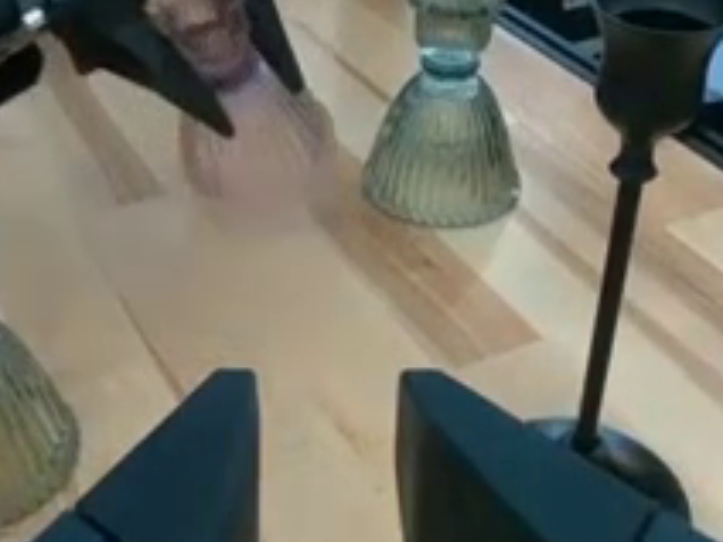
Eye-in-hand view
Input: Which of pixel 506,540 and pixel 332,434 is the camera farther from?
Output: Pixel 332,434
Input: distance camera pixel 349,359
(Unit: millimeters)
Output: 409 millimeters
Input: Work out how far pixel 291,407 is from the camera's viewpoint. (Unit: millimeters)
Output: 388 millimeters
